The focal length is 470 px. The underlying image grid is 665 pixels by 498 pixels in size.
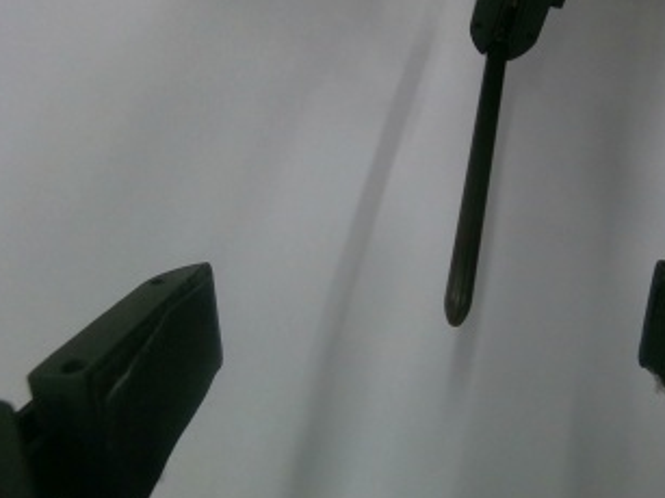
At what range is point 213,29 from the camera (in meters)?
0.23

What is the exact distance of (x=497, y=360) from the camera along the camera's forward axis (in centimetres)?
17.3

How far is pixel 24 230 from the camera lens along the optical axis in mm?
200

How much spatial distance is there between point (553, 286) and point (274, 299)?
0.11 metres

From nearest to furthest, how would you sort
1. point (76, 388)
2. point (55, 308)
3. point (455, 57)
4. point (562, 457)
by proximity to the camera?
point (76, 388), point (562, 457), point (55, 308), point (455, 57)

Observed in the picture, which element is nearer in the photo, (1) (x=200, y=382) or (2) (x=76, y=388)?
(2) (x=76, y=388)

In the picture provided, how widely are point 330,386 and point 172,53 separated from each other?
0.546 feet

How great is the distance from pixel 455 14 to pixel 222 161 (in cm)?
13.5

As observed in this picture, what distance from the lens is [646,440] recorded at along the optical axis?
0.16 meters

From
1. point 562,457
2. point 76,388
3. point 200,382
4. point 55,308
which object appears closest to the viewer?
point 76,388

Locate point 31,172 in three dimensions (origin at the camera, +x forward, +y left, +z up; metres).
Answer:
(0.208, 0.124, 0.032)

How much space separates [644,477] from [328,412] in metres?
0.12

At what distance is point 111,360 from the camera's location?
6.5cm

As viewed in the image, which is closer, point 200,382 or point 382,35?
point 200,382

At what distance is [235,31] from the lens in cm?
22.8

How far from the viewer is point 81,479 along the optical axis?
0.209ft

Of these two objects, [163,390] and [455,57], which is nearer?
[163,390]

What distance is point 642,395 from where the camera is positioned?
0.544 feet

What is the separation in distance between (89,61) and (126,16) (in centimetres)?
2.9

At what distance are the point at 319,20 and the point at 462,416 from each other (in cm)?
19.0

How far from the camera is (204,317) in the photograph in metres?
0.09

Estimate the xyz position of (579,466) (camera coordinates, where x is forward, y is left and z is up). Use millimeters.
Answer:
(160, -89, -79)

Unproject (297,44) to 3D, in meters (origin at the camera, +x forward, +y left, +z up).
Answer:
(0.224, 0.016, 0.096)
